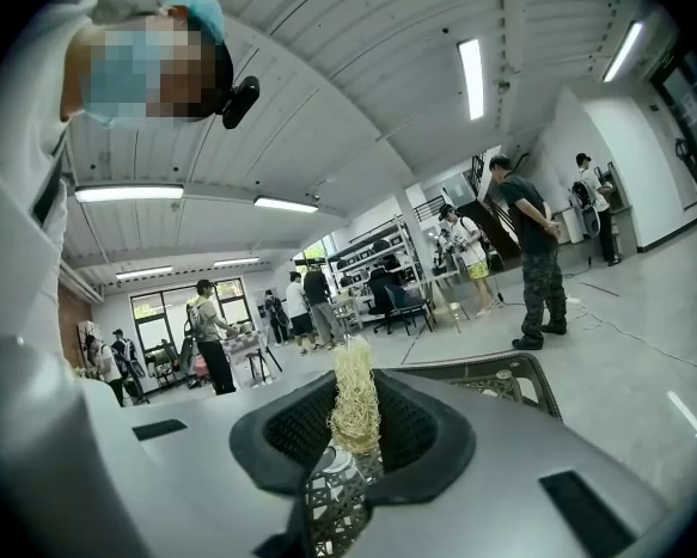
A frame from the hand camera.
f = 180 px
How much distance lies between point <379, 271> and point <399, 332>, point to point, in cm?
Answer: 118 centimetres.
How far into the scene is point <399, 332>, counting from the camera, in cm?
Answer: 264 centimetres.
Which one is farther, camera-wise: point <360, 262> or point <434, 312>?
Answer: Point <360, 262>.
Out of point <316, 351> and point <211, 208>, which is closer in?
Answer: Point <211, 208>.
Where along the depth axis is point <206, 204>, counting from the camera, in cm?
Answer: 221 centimetres.
